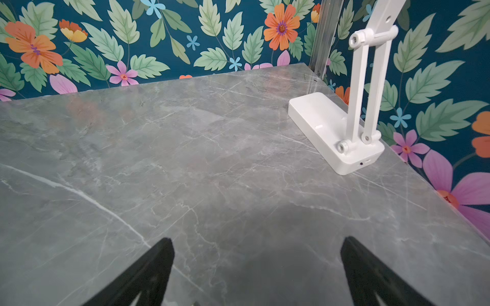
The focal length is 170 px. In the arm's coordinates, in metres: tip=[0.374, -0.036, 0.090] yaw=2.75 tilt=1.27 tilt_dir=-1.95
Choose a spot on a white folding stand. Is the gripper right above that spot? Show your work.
White folding stand: pixel (349, 145)
Where the gripper would land: (255, 281)
Error right in the picture ≈ 0.115 m
Error up in the picture ≈ 0.121 m
Picture right, in the arm's axes = (cos(yaw), sin(yaw)) = (cos(2.75), sin(2.75)) = (-0.924, 0.382)
Picture up, in the arm's axes = (-sin(yaw), cos(yaw)) = (-0.382, -0.924)
Move = error right × picture right + error up × picture up = 0.115 × (-0.924, 0.382) + 0.121 × (-0.382, -0.924) = (-0.152, -0.068) m
New position = tip + move = (0.374, -0.036) + (-0.152, -0.068) = (0.222, -0.104) m
Distance to move = √((-0.152)² + (-0.068)²) = 0.167 m
Lined up (within 0.02 m)? 0.167 ≥ 0.02, so no
